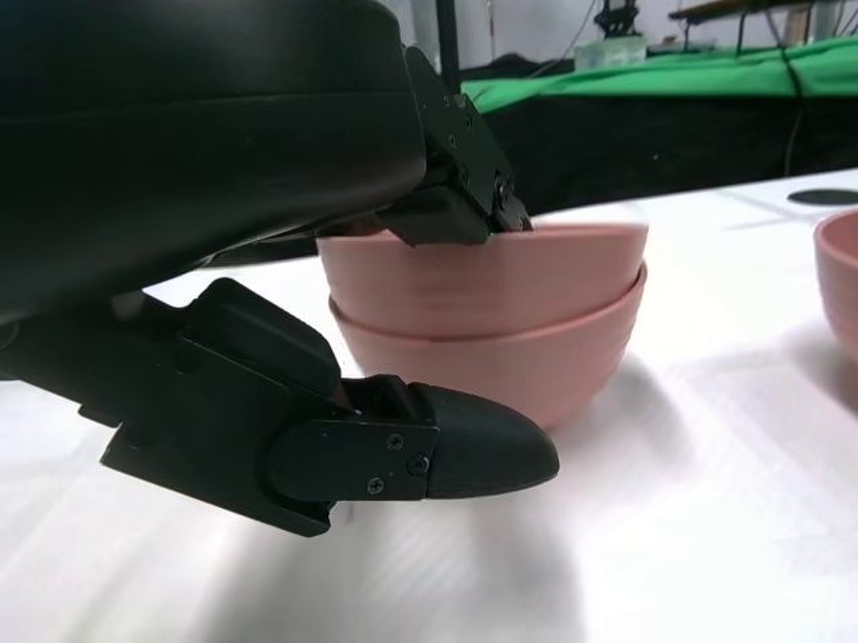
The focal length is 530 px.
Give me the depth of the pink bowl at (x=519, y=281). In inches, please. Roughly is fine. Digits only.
6
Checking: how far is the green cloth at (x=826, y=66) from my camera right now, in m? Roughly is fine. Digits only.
0.73
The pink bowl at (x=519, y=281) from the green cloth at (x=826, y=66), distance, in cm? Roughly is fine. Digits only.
86
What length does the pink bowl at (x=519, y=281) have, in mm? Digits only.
97
